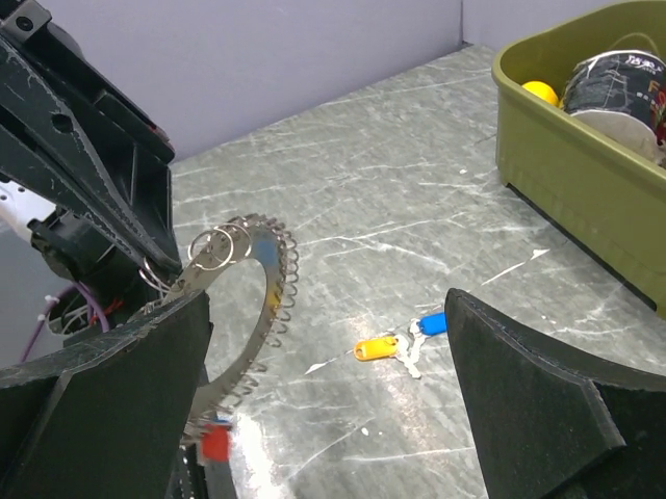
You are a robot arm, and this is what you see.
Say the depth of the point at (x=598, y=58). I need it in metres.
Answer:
I'd estimate 0.440m.
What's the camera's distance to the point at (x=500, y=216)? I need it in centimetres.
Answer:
Its depth is about 54.4cm.
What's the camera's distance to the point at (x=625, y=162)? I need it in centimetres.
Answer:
Its depth is about 35.1cm.
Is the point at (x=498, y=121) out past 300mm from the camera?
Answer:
yes
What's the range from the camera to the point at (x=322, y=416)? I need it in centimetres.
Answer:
That's 41.4cm.
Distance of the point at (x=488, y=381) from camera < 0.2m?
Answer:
yes
